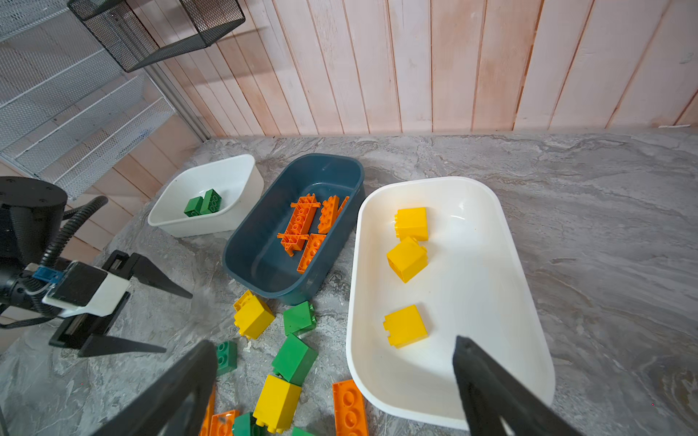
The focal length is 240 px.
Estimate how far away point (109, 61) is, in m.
0.628
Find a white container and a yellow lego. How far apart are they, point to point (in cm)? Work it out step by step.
White container: at (469, 293), depth ≈ 28.8 cm
Yellow lego: at (275, 411), depth ≈ 25.9 cm
Offset in the image plane ≈ 24.7 cm
Depth offset = 28.8 − 25.9 = 2.9 cm
Total distance = √(offset in the image plane² + depth offset²) = √(24.7² + 2.9²) = 24.9 cm
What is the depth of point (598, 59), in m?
0.335
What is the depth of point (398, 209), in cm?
36.3
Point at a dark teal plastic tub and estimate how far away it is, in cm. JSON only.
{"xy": [258, 262], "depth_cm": 42.7}
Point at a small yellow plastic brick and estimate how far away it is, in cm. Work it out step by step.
Location: (403, 324)
Edge pixels: (390, 333), (421, 320)
Span in the image = √((421 − 390)² + (333 − 320)²) = 34 px
True span ≈ 3.9 cm
Distance = focal length × true span ÷ span in the image = 240 × 3.9 ÷ 34 = 27.5 cm
